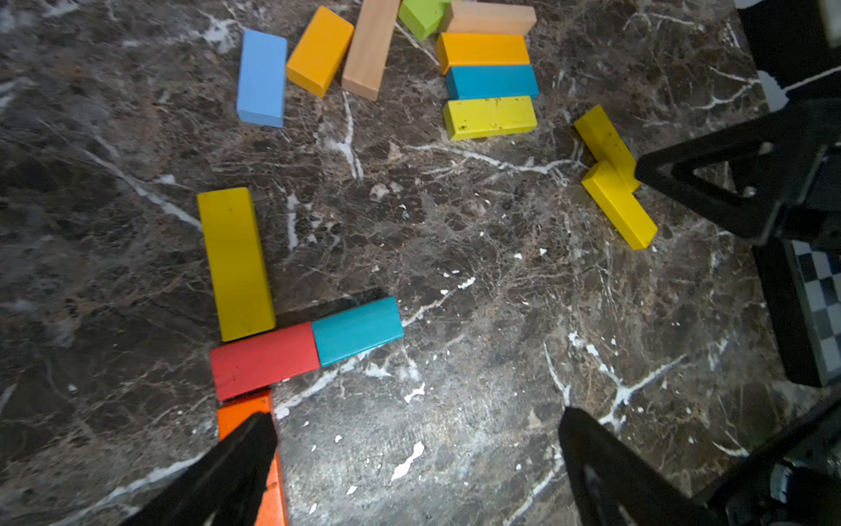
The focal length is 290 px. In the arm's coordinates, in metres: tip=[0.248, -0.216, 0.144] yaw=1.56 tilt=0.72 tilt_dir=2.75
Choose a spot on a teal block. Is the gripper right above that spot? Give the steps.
Teal block: at (355, 331)
Spot straight below the gripper: (359, 363)
Error right in the picture ≈ -0.006 m
Error up in the picture ≈ 0.022 m
Picture right, in the arm's axes = (cos(yaw), sin(yaw)) = (cos(1.56), sin(1.56)) = (0.011, 1.000)
Picture up, in the arm's axes = (-sin(yaw), cos(yaw)) = (-1.000, 0.011)
Move = error right × picture right + error up × picture up = -0.006 × (0.011, 1.000) + 0.022 × (-1.000, 0.011) = (-0.022, -0.006) m
New position = tip + move = (0.248, -0.216) + (-0.022, -0.006) = (0.226, -0.222) m
Length of the move = √((-0.022)² + (-0.006)²) = 0.023 m
Lined up (within 0.02 m)? 0.023 ≥ 0.02, so no
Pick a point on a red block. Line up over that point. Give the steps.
Red block: at (255, 362)
Spot straight below the gripper: (359, 363)
Error right in the picture ≈ -0.067 m
Error up in the picture ≈ 0.005 m
Picture right, in the arm's axes = (cos(yaw), sin(yaw)) = (cos(1.56), sin(1.56)) = (0.011, 1.000)
Picture up, in the arm's axes = (-sin(yaw), cos(yaw)) = (-1.000, 0.011)
Move = error right × picture right + error up × picture up = -0.067 × (0.011, 1.000) + 0.005 × (-1.000, 0.011) = (-0.006, -0.067) m
New position = tip + move = (0.248, -0.216) + (-0.006, -0.067) = (0.242, -0.283) m
Length of the move = √((-0.006)² + (-0.067)²) = 0.067 m
Lined up before moving (within 0.02 m)? 0.067 ≥ 0.02, so no
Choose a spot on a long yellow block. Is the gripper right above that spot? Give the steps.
Long yellow block: at (606, 185)
Spot straight below the gripper: (359, 363)
Error right in the picture ≈ 0.240 m
Error up in the picture ≈ 0.153 m
Picture right, in the arm's axes = (cos(yaw), sin(yaw)) = (cos(1.56), sin(1.56)) = (0.011, 1.000)
Picture up, in the arm's axes = (-sin(yaw), cos(yaw)) = (-1.000, 0.011)
Move = error right × picture right + error up × picture up = 0.240 × (0.011, 1.000) + 0.153 × (-1.000, 0.011) = (-0.150, 0.242) m
New position = tip + move = (0.248, -0.216) + (-0.150, 0.242) = (0.098, 0.026) m
Length of the move = √((-0.150)² + 0.242²) = 0.285 m
Lined up (within 0.02 m)? 0.285 ≥ 0.02, so no
